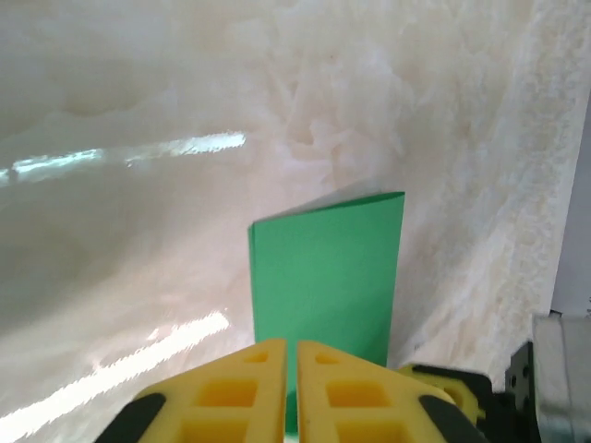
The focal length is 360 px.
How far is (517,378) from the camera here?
0.166 meters

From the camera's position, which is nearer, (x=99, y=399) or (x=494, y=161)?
(x=99, y=399)

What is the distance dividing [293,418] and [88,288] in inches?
4.71

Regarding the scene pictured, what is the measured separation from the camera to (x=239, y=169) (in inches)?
4.93

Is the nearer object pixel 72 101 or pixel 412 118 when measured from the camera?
pixel 72 101

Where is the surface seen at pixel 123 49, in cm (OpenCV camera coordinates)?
(-4.3, -4.5, 9.3)

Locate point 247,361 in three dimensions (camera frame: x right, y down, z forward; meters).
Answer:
(-0.009, 0.030, 0.079)

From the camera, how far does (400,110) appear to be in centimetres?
18.4

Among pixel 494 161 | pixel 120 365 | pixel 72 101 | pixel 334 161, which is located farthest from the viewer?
pixel 494 161

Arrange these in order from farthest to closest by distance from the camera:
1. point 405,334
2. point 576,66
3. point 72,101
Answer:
1. point 576,66
2. point 405,334
3. point 72,101

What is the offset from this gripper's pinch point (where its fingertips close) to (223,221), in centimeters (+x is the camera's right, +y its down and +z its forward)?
(-2.3, -3.5, 3.1)

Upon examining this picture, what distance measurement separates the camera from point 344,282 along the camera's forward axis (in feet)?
0.592

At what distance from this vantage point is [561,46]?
0.351m

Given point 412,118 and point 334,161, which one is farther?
point 412,118

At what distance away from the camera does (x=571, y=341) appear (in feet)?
0.364

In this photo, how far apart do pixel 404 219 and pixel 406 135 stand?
0.047m

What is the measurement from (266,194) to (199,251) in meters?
0.033

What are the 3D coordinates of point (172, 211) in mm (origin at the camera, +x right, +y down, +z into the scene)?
(-36, -4, 112)

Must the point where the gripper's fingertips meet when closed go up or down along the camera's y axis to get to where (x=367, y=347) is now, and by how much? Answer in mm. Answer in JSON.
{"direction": "down", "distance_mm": 36}

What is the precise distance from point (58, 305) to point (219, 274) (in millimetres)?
49

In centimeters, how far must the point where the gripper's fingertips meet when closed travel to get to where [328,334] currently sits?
9.0

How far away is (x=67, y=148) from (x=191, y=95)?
0.037 meters

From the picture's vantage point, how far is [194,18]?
0.104m

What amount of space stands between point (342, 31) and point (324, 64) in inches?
0.65

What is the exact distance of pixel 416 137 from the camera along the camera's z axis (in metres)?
0.200

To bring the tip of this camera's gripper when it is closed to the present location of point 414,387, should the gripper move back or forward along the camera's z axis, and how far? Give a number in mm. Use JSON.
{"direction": "back", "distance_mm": 27}

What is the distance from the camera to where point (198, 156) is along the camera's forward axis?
0.114 meters
